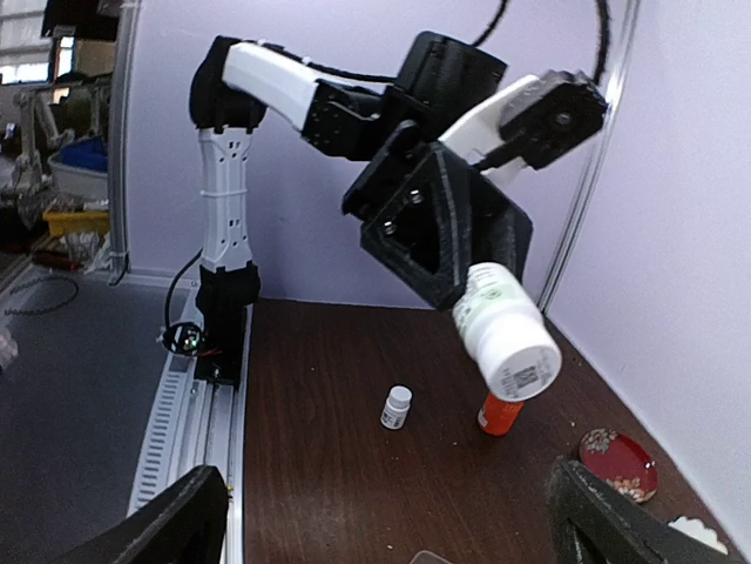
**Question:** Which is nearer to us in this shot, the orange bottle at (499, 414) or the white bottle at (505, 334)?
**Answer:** The white bottle.

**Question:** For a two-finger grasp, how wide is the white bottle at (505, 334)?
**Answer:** 2.8 cm.

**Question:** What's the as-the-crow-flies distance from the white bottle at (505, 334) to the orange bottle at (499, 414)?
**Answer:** 46.8 cm.

